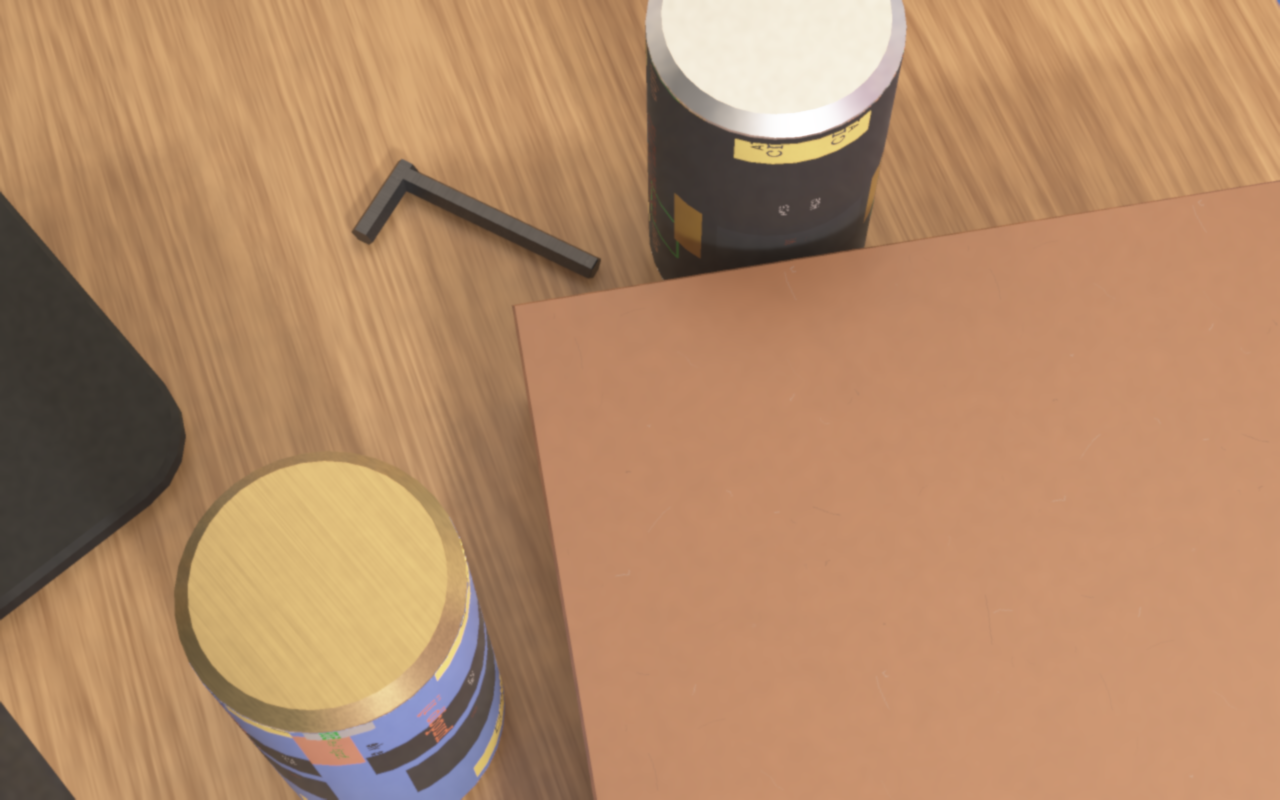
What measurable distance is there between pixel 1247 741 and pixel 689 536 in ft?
0.479

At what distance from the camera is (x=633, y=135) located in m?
0.626

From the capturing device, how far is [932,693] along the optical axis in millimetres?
491

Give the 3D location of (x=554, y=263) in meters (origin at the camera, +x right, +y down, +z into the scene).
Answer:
(-0.026, -0.042, 0.609)

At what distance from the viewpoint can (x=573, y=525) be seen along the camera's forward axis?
0.509m

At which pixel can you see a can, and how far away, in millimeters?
(343, 630), 438 millimeters

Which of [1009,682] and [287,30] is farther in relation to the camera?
[287,30]

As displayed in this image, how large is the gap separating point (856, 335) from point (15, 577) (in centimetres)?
24.6

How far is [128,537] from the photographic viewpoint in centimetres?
57.6

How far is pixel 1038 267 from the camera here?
0.536 metres

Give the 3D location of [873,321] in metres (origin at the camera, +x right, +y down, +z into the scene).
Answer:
(0.062, -0.021, 0.530)

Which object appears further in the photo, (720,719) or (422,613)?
(720,719)

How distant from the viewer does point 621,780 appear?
1.586ft

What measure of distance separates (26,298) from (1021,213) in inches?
11.96

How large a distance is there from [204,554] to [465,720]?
0.083 meters

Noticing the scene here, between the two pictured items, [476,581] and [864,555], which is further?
[476,581]

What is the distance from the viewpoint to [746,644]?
1.628 feet

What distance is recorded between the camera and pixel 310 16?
64.5 centimetres
